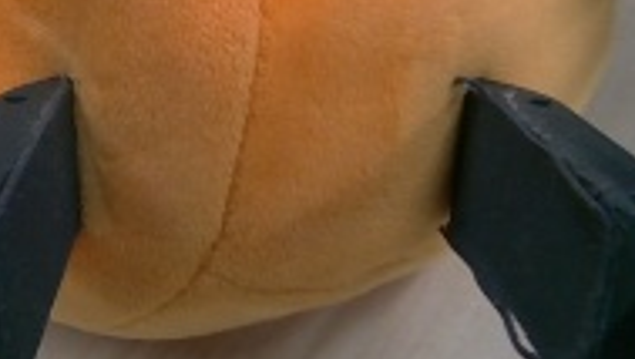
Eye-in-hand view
Q: Say the depth of pixel (166, 296). No need to be exact. Use a full sentence.
A: In camera coordinates, pixel (166, 296) has a depth of 10cm.
Q: Between pixel (166, 296) and pixel (569, 1), what's the distance? No need to be exact. Use a full sentence.
A: The straight-line distance between pixel (166, 296) and pixel (569, 1) is 7cm.
Q: the depth at pixel (371, 78)? No need to be exact. Use a full sentence.
A: The distance between the lens and pixel (371, 78) is 9cm.
Q: What distance is pixel (115, 189) from the camera at? No need to be exact. Use a full sentence.
A: Seen from the camera, pixel (115, 189) lies at a depth of 9cm.
Q: From where this photo was taken, how far away is pixel (357, 246)? No need to be exact. Use a full sentence.
A: Judging by eye, pixel (357, 246) is 10cm from the camera.
Q: How far back from the lens is pixel (569, 1)? No need to be exact. Use a full sentence.
A: The picture puts pixel (569, 1) at a depth of 10cm.
Q: What's the z-distance of pixel (250, 129) from the camera? No need to be exact. Use a full sentence.
A: Looking through the camera, pixel (250, 129) is about 9cm away.
